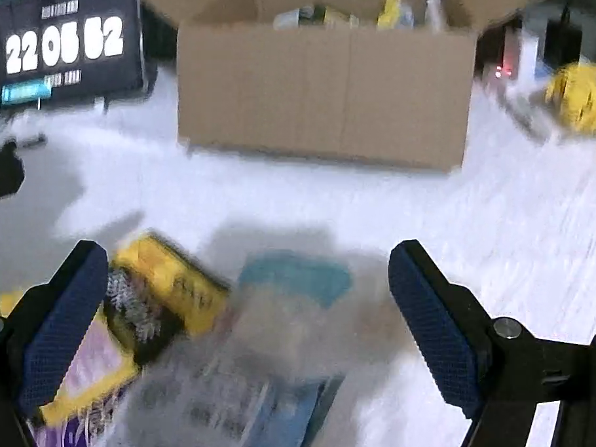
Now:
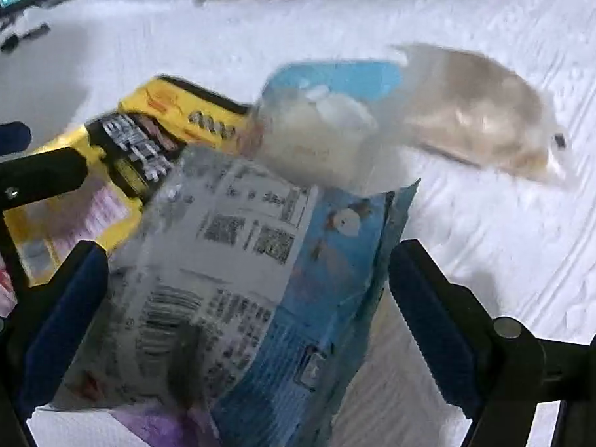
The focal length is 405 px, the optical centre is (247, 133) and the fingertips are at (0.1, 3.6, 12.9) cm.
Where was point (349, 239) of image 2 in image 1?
[287, 419]
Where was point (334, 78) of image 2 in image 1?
[297, 277]
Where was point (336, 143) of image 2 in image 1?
[291, 338]
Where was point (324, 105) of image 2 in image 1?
[286, 302]
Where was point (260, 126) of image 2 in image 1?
[234, 313]
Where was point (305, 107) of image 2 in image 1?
[271, 302]
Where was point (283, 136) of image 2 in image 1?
[251, 326]
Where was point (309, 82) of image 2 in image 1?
[277, 277]
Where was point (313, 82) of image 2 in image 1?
[280, 278]
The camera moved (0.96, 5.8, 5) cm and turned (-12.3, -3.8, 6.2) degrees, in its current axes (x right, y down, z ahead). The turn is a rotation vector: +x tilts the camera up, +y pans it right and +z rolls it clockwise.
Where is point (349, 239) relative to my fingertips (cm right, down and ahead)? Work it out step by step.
Match in image 1: (287, 419)
Lens distortion: too large to triangulate
Depth by eye ~ 11.4 cm
Right of the camera ~ 3.0 cm
Down from the camera ~ 3.1 cm
From the fingertips = (right, down, depth) - fingertips = (3.0, 3.1, 11.4) - (0.1, 3.6, 12.9) = (2.9, -0.5, -1.5) cm
Would closing now pinch that exact spot? maybe
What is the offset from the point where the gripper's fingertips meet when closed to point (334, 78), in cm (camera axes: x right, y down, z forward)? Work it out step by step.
Match in image 1: (297, 277)
Lens distortion: too large to triangulate
Depth by eye ~ 19.3 cm
Right of the camera = (x - centre x) * depth / focal length = (334 - 247) * 19.3 / 405 = 4.1 cm
Down from the camera = (y - centre y) * depth / focal length = (78 - 133) * 19.3 / 405 = -2.6 cm
From the fingertips = (right, down, depth) - fingertips = (4.1, -2.6, 19.3) - (0.1, 3.6, 12.9) = (4.0, -6.2, 6.4) cm
Would closing now pinch that exact spot? no
